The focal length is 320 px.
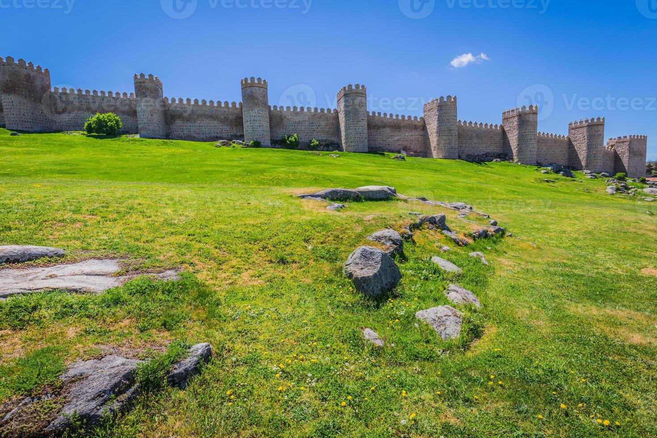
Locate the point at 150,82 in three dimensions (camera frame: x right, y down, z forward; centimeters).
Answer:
(-2587, -1995, 4659)

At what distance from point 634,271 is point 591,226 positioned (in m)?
8.86

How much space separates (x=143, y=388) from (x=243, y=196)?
13.3 m

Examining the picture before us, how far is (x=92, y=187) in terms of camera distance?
1725 cm

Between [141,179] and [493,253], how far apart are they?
2342 centimetres

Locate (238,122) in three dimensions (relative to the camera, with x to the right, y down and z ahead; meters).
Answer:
(-14.78, -15.88, 52.50)

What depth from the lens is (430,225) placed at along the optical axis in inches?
565

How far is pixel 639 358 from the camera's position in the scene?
253 inches

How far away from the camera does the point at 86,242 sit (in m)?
9.26

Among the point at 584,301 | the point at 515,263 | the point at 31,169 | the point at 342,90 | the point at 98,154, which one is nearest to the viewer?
the point at 584,301

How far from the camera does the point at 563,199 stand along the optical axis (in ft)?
104

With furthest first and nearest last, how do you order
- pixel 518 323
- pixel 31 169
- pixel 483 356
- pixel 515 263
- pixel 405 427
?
pixel 31 169
pixel 515 263
pixel 518 323
pixel 483 356
pixel 405 427

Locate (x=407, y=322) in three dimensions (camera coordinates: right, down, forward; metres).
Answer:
(1.85, 2.42, 7.49)

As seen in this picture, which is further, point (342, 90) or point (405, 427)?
point (342, 90)

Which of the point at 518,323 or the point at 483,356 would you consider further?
the point at 518,323

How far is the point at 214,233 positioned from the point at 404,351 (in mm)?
7522

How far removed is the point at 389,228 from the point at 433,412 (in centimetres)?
833

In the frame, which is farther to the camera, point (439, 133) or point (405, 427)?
point (439, 133)

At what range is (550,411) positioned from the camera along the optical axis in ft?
17.0

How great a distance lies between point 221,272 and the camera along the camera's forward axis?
8961mm

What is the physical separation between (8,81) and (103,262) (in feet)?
172

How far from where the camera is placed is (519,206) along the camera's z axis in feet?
84.0

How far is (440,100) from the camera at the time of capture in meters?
54.1
